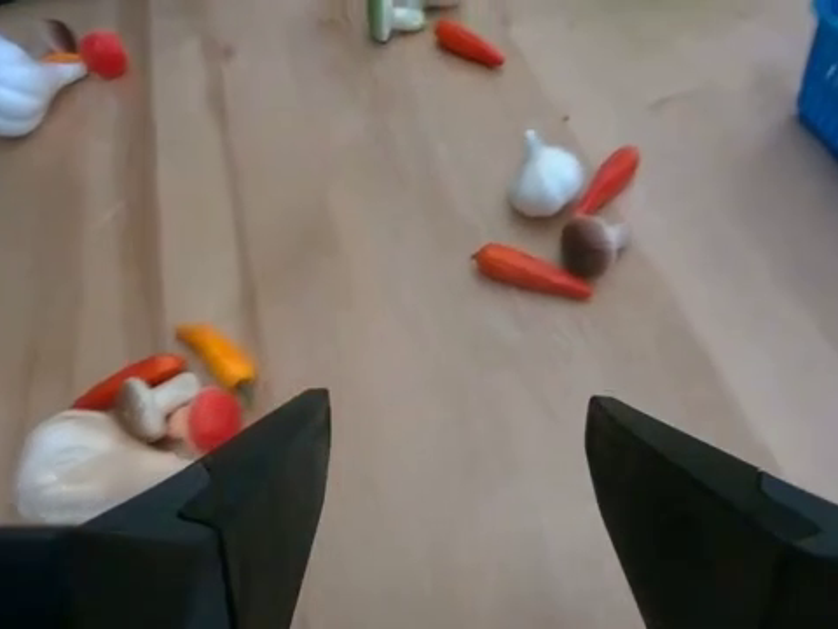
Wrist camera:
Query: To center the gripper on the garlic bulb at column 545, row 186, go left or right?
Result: The garlic bulb at column 545, row 186? right.
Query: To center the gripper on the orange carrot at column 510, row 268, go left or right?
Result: The orange carrot at column 510, row 268? right.
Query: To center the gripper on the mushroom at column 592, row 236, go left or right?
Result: The mushroom at column 592, row 236? right.
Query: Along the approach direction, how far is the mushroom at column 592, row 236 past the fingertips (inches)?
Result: Approximately 6 in.
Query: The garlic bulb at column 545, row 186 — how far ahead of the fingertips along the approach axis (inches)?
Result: Roughly 7 in.
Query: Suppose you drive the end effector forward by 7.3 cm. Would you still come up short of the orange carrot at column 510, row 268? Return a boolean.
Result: true
